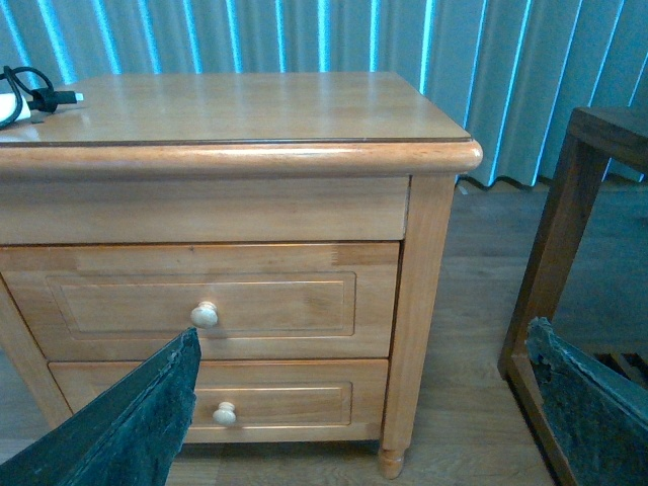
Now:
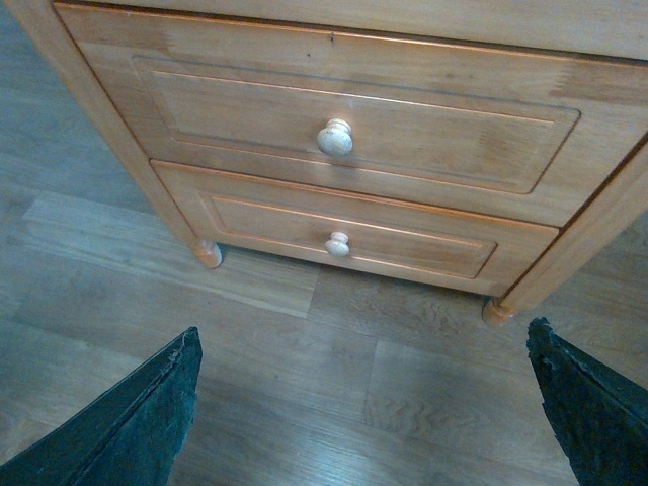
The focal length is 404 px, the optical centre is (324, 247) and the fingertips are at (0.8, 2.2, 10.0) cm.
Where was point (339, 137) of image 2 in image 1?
[206, 312]
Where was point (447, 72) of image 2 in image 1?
[267, 260]
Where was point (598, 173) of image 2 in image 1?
[386, 310]
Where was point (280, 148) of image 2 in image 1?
[165, 331]
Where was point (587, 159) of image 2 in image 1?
[374, 302]
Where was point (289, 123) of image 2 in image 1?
[169, 310]
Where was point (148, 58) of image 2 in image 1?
[59, 276]
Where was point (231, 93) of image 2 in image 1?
[124, 294]
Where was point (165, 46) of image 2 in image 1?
[74, 266]
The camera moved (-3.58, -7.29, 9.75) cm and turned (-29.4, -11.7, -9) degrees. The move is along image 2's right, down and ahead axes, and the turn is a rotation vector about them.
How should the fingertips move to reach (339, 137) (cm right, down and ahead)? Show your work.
In image 1: (206, 312)
Lens distortion: small
Without the rotation = (206, 312) rotated by (29.4, 11.7, 9) degrees = (297, 86)
Disparity in y = 86 − 137 = -51 px
Pixels from centre = 86 − 247 = -161 px
Depth = (focal length × move down − pixels from centre × move ahead) ÷ disparity = (404 × (-7.29) − (-161) × 9.75) ÷ (-51) = (-2945.16 − (-1569.75)) ÷ (-51) = -1375.41 ÷ (-51) = 27.0 cm
Right of the camera = (x − centre x) × depth ÷ focal length = (339 − 324) × 27.0 ÷ 404 = 1.0 cm
Down from the camera = (y − centre y) × depth ÷ focal length = (137 − 247) × 27.0 ÷ 404 = -7.4 cm
Offset = (right, down, depth) − fingertips = (1.0, -7.4, 27.0) − (0.8, 2.2, 10.0) = (0.2, -9.6, 17.0) cm
Would closing now pinch that exact spot? no
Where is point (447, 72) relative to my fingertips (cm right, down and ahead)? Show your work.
In image 1: (267, 260)
Lens distortion: small
Without the rotation = (267, 260) rotated by (29.4, 11.7, 9) degrees = (366, 33)
Disparity in x = 366 − 447 = -81 px
Pixels from centre = 366 − 324 = 42 px
Depth = (focal length × move right − pixels from centre × move ahead) ÷ disparity = (404 × (-3.58) − 42 × 9.75) ÷ (-81) = (-1446.32 − 409.5) ÷ (-81) = -1855.82 ÷ (-81) = 22.9 cm
Right of the camera = (x − centre x) × depth ÷ focal length = (447 − 324) × 22.9 ÷ 404 = 7.0 cm
Down from the camera = (y − centre y) × depth ÷ focal length = (72 − 247) × 22.9 ÷ 404 = -9.9 cm
Offset = (right, down, depth) − fingertips = (7.0, -9.9, 22.9) − (0.8, 2.2, 10.0) = (6.2, -12.1, 12.9) cm
Would closing now pinch that exact spot? no
